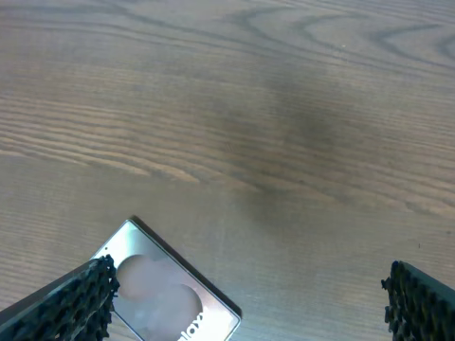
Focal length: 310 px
Work out whether, in its camera frame, the gripper shifts up or down to point straight at the flat bronze-grey rectangular phone slab at <166, 294>. Tell me briefly.
In the picture, down.

If the end effector travels 9.5 inches straight along where it's pointed, does it stop short of the flat bronze-grey rectangular phone slab at <166, 294>?
No

How far across, left or right, is the flat bronze-grey rectangular phone slab at <166, 294> from the jaws? No need to be exact. Tell me briefly.
Maybe 4 inches left.

